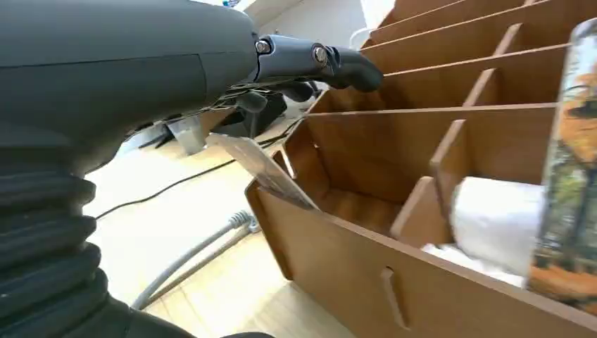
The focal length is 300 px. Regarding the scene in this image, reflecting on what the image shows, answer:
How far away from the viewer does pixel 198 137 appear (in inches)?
29.38

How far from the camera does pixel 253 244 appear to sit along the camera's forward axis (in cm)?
24.9

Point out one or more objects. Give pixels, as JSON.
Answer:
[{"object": "white roll", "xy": [492, 218]}]

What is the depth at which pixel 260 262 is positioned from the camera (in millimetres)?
224
